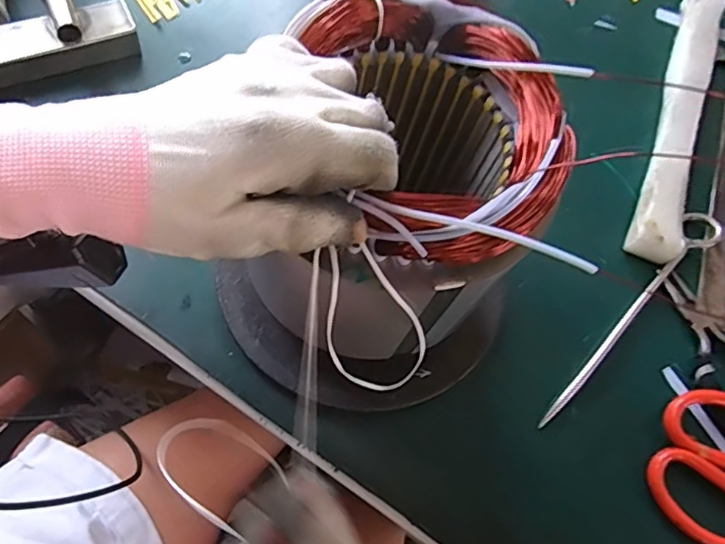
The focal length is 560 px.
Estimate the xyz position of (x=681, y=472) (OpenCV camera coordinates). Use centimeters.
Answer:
(19.7, 12.6, 36.7)

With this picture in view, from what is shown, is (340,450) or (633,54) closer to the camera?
(340,450)

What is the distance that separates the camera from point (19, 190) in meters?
0.181

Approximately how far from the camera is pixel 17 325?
1.035 meters

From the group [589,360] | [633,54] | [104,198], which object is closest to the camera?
[104,198]

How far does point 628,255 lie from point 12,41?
1.666ft

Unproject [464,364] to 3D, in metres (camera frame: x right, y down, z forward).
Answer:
(0.065, 0.060, 0.368)

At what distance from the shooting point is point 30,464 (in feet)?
1.517

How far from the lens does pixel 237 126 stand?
0.192 metres

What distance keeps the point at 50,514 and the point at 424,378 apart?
0.330m

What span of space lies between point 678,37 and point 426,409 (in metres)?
0.421

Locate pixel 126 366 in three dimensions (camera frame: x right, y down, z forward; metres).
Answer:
(-0.457, 0.183, 1.019)

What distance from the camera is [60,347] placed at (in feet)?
3.512

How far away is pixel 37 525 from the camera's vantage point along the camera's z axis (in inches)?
16.41

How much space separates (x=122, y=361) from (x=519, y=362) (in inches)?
33.79

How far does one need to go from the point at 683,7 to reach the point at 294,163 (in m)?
0.524

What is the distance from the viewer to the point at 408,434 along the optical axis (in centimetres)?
36.1

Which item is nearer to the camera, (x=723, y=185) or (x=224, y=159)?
(x=224, y=159)

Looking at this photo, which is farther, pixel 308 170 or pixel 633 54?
pixel 633 54

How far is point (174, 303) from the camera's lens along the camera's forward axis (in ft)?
1.225

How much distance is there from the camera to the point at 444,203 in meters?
0.226

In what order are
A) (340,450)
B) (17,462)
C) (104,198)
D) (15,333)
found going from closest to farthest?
(104,198) < (340,450) < (17,462) < (15,333)

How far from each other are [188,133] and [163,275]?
0.206 meters
